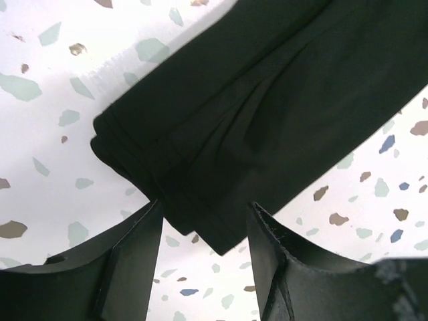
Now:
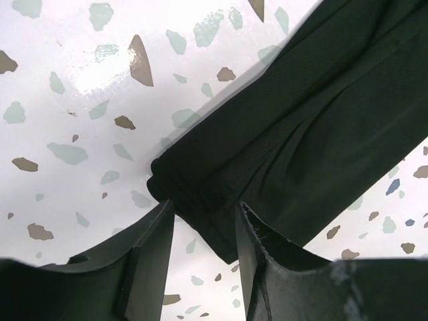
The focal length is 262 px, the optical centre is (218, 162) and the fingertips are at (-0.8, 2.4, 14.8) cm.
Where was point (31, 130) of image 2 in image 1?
out of view
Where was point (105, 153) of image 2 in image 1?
[62, 88]
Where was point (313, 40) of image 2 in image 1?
out of view
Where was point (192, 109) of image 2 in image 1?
[160, 40]
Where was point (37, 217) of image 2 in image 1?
out of view
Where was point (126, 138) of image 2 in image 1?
[84, 71]
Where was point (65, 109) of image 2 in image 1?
[9, 31]
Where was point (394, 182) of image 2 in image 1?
[389, 139]
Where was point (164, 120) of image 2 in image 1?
[128, 52]
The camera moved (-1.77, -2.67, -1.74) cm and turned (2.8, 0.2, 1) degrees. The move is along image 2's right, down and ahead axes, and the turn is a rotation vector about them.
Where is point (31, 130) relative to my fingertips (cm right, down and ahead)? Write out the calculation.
Same point in image 1: out of view, so can't triangulate
Estimated depth ≈ 15.0 cm
Right of the camera ≈ -10.9 cm
Down from the camera ≈ -1.9 cm
Offset = (right, down, depth) - fingertips = (-10.9, -1.9, 15.0) - (-0.8, 2.4, 14.8) = (-10.1, -4.3, 0.2) cm
Would the fingertips close on that exact spot? no
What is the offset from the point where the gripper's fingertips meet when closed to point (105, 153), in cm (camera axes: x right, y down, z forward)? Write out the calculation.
Same point in image 1: (62, 88)
Lens distortion: small
Corrected for the turn = (62, 88) rotated by (-2.8, -0.2, -1) degrees = (62, 104)
Parallax in y = 104 - 153 = -49 px
Pixels from centre = 104 - 162 = -58 px
Depth = (focal length · move down - pixels from centre · move ahead) / parallax = (262 · (-2.67) - (-58) · (-1.74)) / (-49) = (-699.54 - 100.92) / (-49) = -800.46 / (-49) = 16.3 cm
Right of the camera = (x - centre x) · depth / focal length = (105 - 218) · 16.3 / 262 = -7.0 cm
Down from the camera = (y - centre y) · depth / focal length = (153 - 162) · 16.3 / 262 = -0.6 cm
Offset = (right, down, depth) - fingertips = (-7.0, -0.6, 16.3) - (-0.8, 2.4, 14.8) = (-6.2, -3.0, 1.5) cm
Would the fingertips close on that exact spot? no
